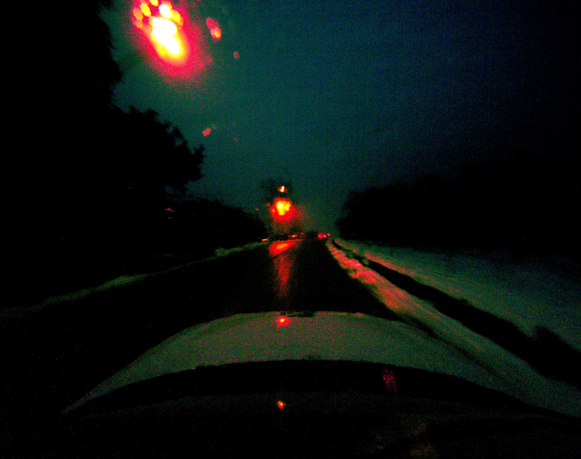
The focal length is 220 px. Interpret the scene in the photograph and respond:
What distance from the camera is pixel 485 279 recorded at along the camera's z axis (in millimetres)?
5540

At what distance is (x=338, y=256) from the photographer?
458 inches

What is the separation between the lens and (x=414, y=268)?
6946 mm

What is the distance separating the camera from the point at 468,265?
379 inches

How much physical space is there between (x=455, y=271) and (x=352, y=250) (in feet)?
27.1

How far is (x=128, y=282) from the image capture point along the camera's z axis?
639 centimetres

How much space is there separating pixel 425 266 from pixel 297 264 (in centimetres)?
492

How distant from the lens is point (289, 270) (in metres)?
8.16

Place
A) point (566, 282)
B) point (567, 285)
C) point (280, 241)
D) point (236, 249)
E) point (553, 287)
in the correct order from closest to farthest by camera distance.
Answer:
point (553, 287) < point (567, 285) < point (566, 282) < point (236, 249) < point (280, 241)

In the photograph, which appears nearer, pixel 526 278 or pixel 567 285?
pixel 567 285

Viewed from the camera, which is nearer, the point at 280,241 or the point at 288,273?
the point at 288,273

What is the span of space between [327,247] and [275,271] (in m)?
11.8

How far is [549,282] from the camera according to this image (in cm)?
622

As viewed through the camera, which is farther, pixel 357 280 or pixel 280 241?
pixel 280 241

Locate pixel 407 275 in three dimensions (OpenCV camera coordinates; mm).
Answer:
(3377, 1391, 6500)

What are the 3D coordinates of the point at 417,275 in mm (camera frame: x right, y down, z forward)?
(3539, 1324, 6234)

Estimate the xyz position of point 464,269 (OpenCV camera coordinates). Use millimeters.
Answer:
(5757, 1397, 7379)

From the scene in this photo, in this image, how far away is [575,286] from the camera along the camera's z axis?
5.77 meters

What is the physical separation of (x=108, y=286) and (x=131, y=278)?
2.52ft

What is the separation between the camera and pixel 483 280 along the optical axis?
5268 mm

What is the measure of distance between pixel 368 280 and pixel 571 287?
5066mm

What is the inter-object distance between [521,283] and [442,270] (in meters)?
1.68

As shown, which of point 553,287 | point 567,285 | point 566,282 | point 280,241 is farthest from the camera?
point 280,241
